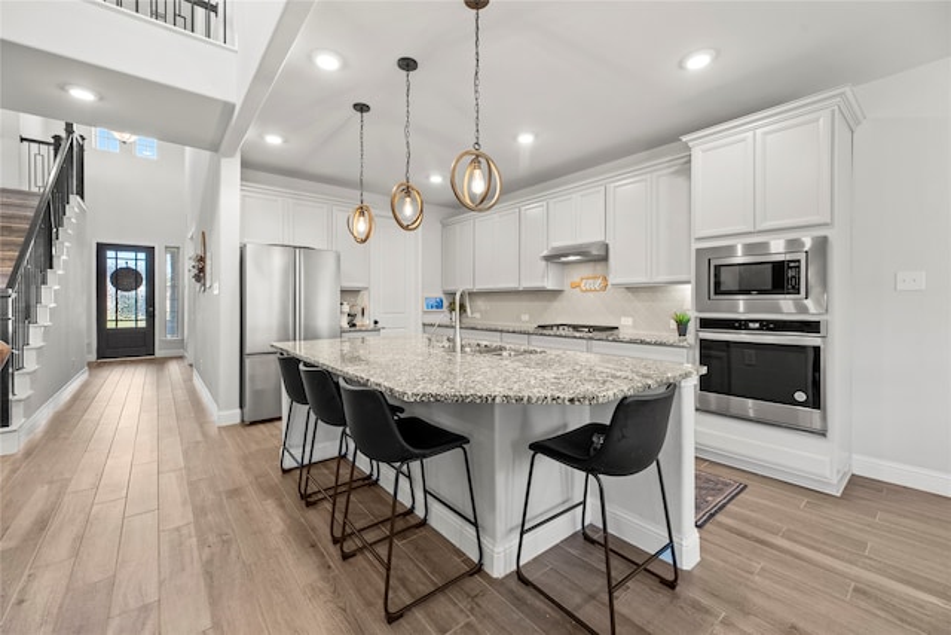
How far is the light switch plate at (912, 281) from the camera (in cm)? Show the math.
Edge pixels: (895, 280), (926, 280)
True size ≈ 19.9 cm
Size in the image = 926 - 895 = 31 px
Focal length ≈ 430 px
Depth = focal length · true size / size in the image = 430 · 19.9 / 31 = 276.0 cm
